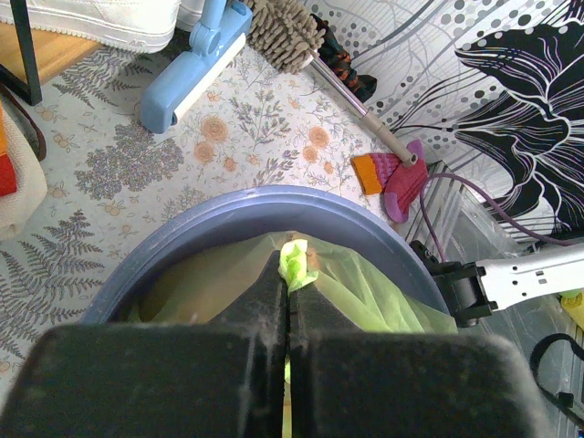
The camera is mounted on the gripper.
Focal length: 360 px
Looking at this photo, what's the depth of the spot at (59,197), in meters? 0.389 m.
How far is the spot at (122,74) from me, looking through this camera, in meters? I'd estimate 0.460 m.
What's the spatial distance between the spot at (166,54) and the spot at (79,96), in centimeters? Looks like 13.9 cm.
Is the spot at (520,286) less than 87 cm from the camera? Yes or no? Yes.
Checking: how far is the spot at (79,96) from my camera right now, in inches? It's about 16.8 in away.
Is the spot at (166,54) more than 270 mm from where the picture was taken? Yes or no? Yes.
